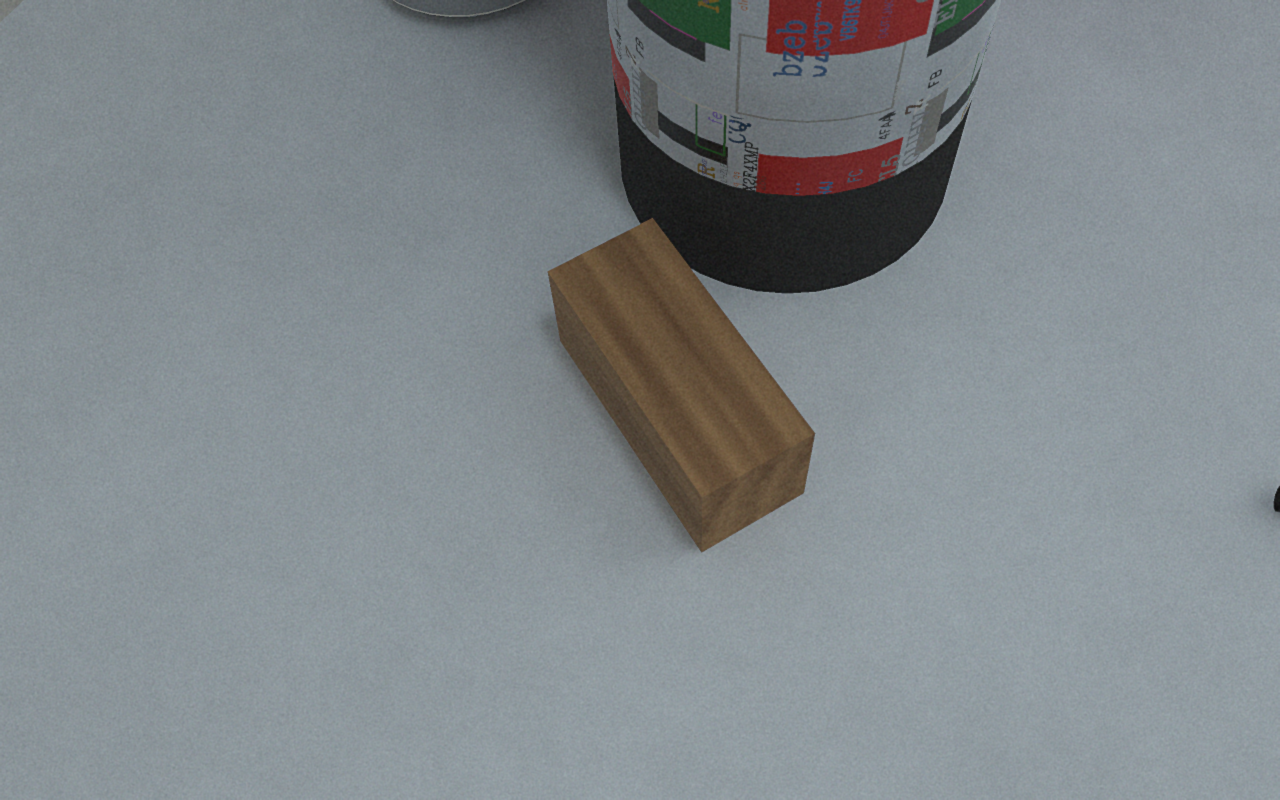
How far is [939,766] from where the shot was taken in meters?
0.256

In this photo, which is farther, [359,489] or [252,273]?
[252,273]

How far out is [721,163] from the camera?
0.274 metres

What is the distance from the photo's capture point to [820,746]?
259mm

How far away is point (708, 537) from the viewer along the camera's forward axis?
0.275 metres

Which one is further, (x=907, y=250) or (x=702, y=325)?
(x=907, y=250)

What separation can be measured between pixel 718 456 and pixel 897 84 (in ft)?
0.276

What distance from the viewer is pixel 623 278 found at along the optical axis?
280mm

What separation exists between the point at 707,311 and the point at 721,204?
0.029m

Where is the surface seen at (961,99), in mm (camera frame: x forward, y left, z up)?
(275, -72, 67)

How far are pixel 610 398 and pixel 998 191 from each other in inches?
4.76

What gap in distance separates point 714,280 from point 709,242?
15mm

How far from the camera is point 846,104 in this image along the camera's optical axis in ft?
0.826

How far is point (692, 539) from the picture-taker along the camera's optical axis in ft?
0.925

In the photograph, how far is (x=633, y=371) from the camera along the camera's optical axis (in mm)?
268

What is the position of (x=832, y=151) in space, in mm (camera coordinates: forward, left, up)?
(265, -41, 53)

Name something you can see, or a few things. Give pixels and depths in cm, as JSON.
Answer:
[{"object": "block", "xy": [681, 384], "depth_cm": 26.6}]

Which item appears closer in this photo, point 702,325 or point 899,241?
point 702,325
